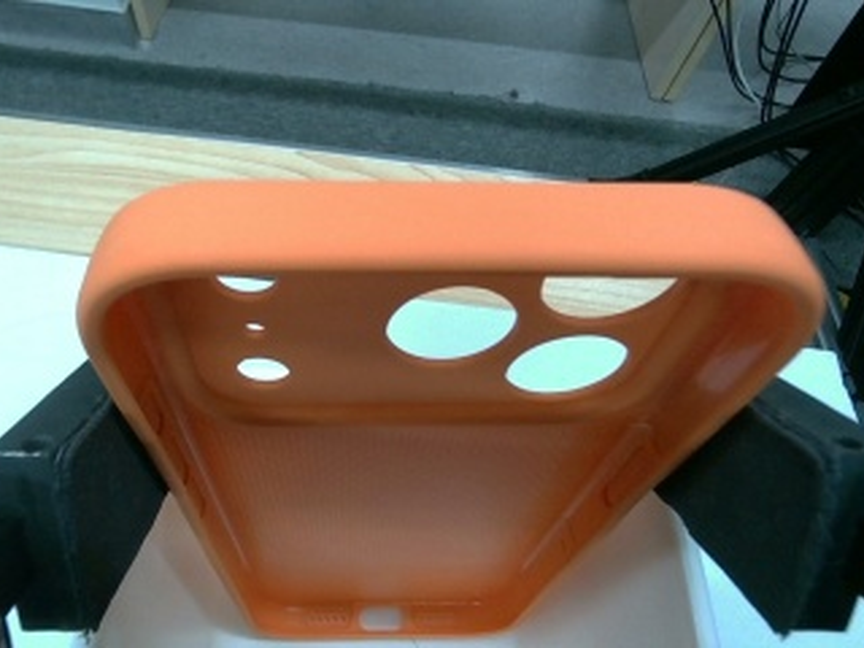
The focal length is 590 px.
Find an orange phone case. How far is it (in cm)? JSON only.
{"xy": [398, 479], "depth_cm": 9.6}
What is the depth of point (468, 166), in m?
1.194
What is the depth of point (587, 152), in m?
1.225
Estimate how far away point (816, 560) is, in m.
0.065
